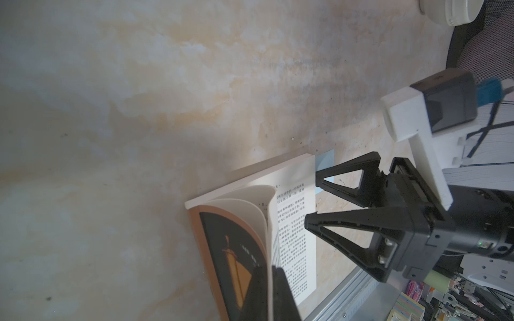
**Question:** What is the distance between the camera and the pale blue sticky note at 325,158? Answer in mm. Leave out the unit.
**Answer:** 240

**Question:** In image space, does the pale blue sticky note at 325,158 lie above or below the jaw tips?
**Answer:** above

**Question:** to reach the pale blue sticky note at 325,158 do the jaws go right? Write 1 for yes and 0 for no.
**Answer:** 1

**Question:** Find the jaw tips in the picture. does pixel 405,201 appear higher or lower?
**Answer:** higher

